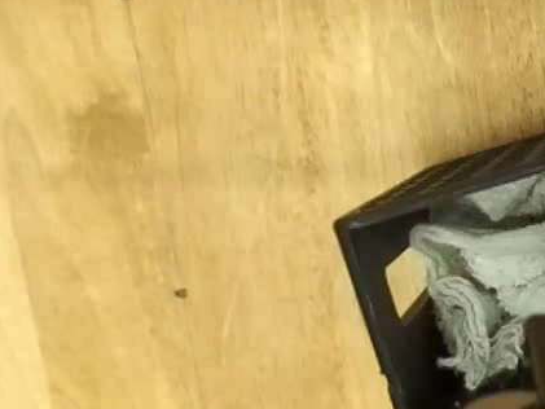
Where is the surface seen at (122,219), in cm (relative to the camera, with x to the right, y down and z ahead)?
(-6.8, 0.7, 45.9)

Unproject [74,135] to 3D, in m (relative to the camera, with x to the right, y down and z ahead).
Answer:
(-0.088, -0.031, 0.461)

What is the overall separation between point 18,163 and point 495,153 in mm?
230

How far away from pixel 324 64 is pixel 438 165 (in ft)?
0.215

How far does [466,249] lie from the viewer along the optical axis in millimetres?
309

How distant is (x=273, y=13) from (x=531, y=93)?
0.116 metres

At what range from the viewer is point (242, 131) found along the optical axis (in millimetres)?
431

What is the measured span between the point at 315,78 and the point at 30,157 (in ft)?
0.475

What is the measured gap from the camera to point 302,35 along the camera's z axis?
414 mm

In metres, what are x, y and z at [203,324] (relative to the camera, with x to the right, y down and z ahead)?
(-0.031, 0.056, 0.454)

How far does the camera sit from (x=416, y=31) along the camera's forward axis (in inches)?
15.58

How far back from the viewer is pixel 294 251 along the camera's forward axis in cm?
43.2

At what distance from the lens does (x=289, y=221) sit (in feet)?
1.411

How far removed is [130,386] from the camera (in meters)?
0.474

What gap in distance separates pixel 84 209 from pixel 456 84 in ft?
0.608

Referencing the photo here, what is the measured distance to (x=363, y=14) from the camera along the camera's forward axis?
40.3 centimetres

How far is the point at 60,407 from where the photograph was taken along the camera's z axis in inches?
19.27
